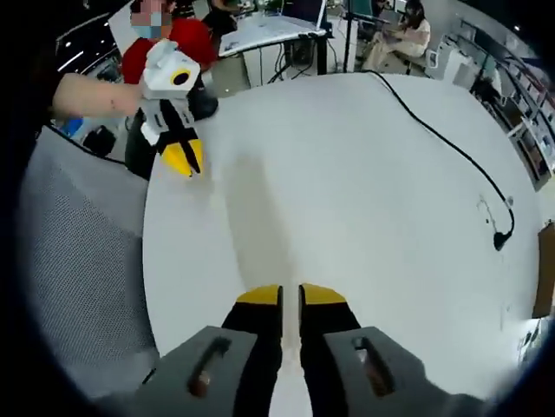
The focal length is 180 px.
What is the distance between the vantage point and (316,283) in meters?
0.190

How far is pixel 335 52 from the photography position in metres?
1.558

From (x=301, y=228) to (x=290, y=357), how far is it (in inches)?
6.29

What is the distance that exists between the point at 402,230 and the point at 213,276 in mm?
249

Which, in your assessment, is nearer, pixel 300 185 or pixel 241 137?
pixel 300 185

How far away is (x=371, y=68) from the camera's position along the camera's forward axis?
1.510m

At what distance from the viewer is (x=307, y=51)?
1.719m

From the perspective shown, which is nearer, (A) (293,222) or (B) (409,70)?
(A) (293,222)

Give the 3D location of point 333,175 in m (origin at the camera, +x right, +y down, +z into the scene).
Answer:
(0.066, -0.039, 0.251)

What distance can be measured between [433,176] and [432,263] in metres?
0.145

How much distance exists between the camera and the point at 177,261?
21.6 centimetres

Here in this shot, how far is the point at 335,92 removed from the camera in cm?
35.6

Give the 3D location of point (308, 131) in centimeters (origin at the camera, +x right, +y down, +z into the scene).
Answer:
(3.7, -12.4, 29.8)

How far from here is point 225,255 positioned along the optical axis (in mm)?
215

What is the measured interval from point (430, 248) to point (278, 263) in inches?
8.03

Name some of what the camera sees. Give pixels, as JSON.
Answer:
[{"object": "black cable", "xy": [453, 146]}]

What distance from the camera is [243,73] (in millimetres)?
2134

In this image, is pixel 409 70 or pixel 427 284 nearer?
pixel 427 284
